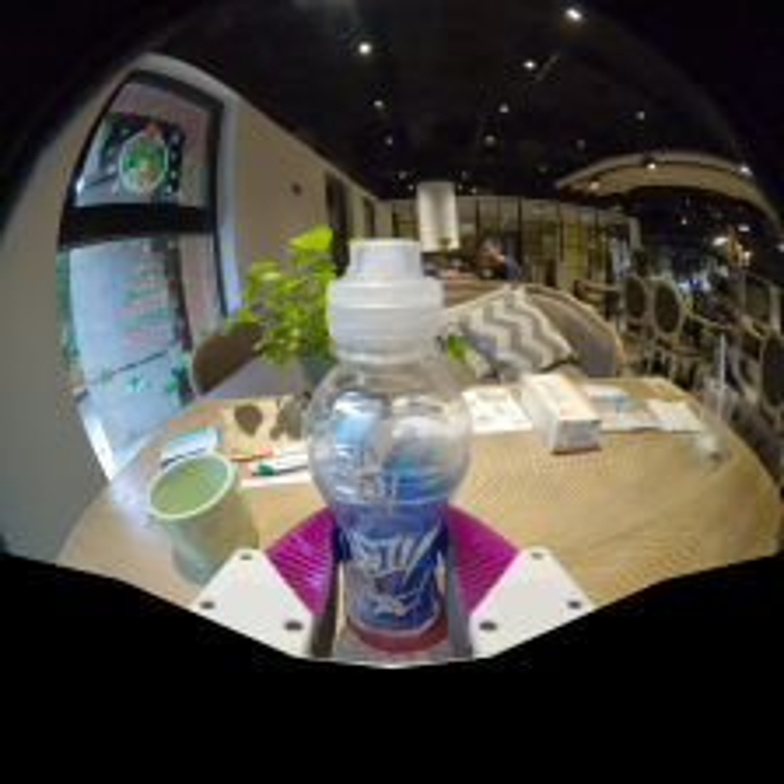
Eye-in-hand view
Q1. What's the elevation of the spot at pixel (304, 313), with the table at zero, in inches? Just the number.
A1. 6.9

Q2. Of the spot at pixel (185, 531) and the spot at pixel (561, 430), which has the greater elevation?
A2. spot at pixel (185, 531)

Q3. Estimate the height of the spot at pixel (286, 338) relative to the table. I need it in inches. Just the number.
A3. 5.6

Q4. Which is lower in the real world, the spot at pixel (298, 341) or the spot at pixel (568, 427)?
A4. spot at pixel (568, 427)

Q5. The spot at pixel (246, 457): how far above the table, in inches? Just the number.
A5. 0.0

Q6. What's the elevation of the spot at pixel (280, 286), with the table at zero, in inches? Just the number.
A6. 8.7

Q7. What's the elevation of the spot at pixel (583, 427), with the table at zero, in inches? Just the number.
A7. 1.5

